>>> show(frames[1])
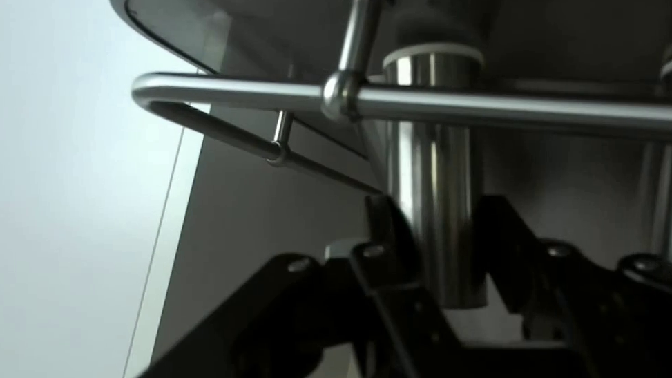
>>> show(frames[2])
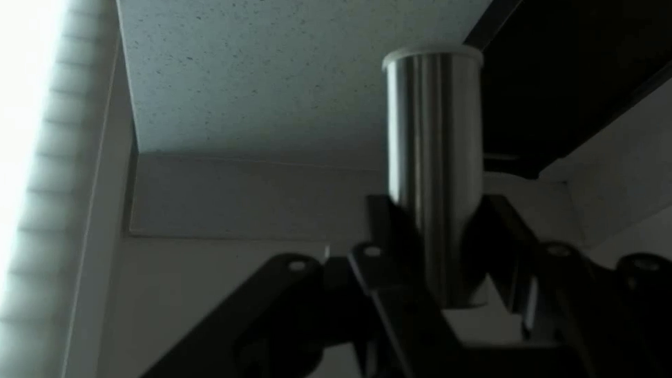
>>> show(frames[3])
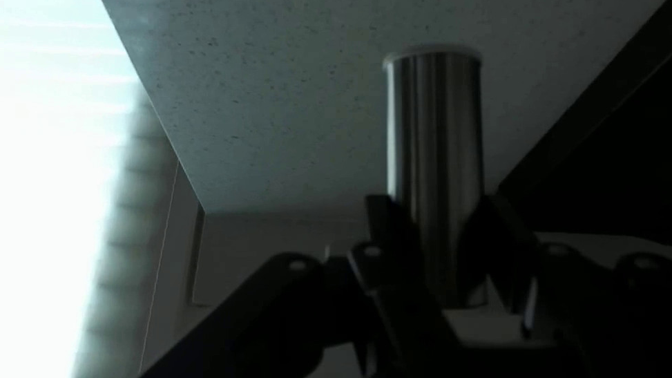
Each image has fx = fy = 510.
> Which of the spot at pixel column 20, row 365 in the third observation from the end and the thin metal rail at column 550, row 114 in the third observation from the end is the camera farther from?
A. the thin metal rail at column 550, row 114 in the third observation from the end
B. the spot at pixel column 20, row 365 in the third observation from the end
B.
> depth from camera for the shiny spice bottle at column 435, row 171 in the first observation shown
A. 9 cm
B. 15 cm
B.
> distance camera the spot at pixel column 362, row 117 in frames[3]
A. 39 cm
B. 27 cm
A.
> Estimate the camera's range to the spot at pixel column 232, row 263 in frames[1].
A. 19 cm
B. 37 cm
B.
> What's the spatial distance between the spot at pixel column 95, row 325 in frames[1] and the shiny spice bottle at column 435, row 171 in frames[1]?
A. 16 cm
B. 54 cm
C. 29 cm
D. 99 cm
C.
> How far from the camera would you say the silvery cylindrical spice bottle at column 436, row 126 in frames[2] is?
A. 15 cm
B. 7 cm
A.
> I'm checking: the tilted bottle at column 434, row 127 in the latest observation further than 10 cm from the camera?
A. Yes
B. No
A.
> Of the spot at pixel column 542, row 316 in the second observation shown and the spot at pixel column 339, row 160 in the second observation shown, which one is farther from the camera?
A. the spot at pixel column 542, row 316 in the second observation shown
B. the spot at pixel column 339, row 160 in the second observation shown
B.
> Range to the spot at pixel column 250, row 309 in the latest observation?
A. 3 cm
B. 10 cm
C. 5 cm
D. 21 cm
B.
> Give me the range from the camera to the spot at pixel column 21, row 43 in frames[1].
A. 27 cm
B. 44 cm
B.
